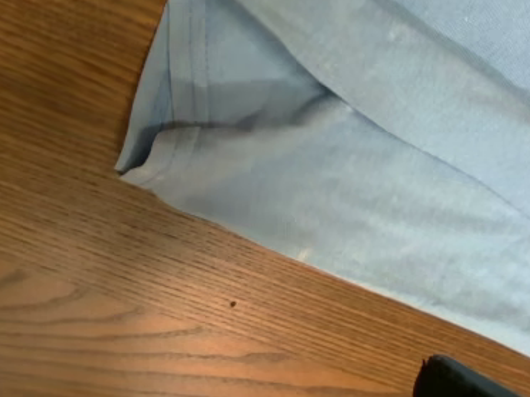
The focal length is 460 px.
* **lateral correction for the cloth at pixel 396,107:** right
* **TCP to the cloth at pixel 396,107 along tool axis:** 11.8 cm
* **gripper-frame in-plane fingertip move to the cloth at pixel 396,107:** right 7.9 cm / up 2.6 cm
